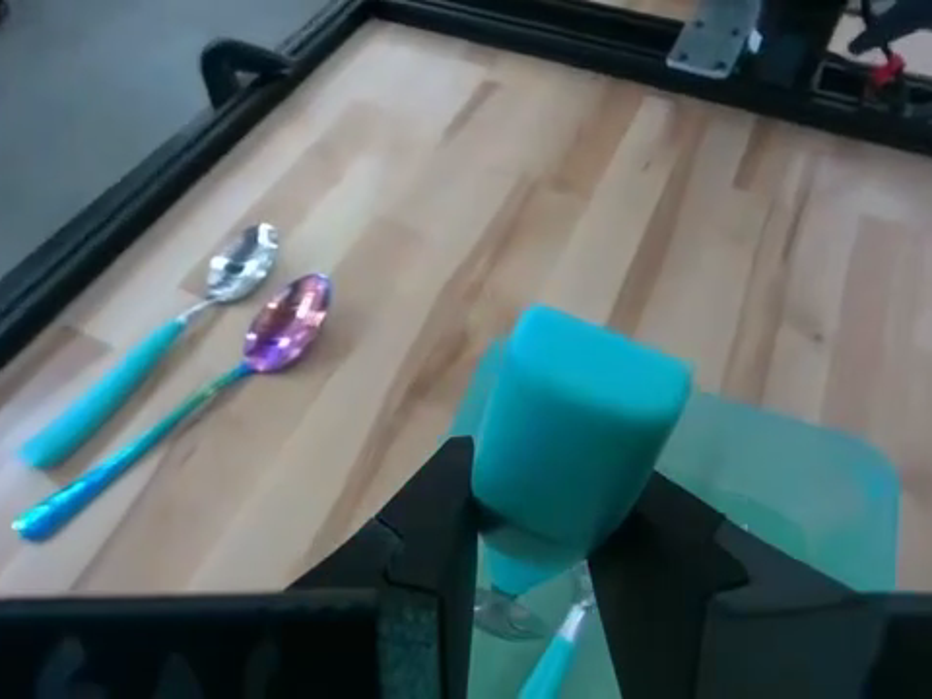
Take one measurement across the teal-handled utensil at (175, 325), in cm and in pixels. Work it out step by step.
Physical span ≈ 18.8 cm
Edges: (26, 461), (275, 236)
Span in pixels = sqrt((275 - 26)^2 + (461 - 236)^2) = 336 px
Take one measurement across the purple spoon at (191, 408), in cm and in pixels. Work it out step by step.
Physical span ≈ 19.9 cm
Edges: (39, 540), (330, 289)
Span in pixels = sqrt((330 - 39)^2 + (540 - 289)^2) = 384 px
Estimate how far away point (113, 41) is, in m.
2.082
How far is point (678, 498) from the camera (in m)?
0.081
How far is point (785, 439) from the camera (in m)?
0.342
